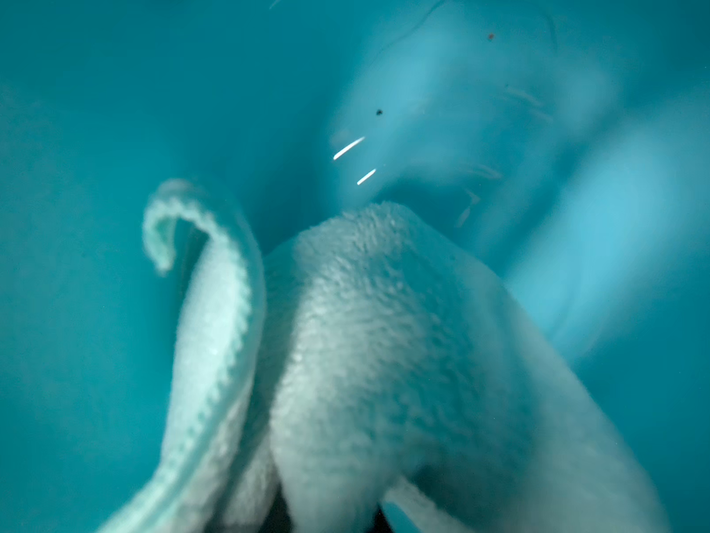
[INFO] the spot at (538, 223) vs the spot at (550, 82) closest: spot at (550, 82)
[INFO] the spot at (401, 130) depth (millimeters): 103
[INFO] viewer distance to the spot at (523, 256) (millimeters): 128
[INFO] the spot at (523, 256) distance from the spot at (549, 267) (millimeters): 11
[INFO] camera depth of the spot at (549, 267) (millimeters): 129
[INFO] the spot at (559, 101) depth estimate (millimeters): 101
[INFO] distance the spot at (538, 223) to the spot at (559, 101) (millimeters): 40
[INFO] dist the spot at (550, 82) to the spot at (401, 130) (millimeters): 47
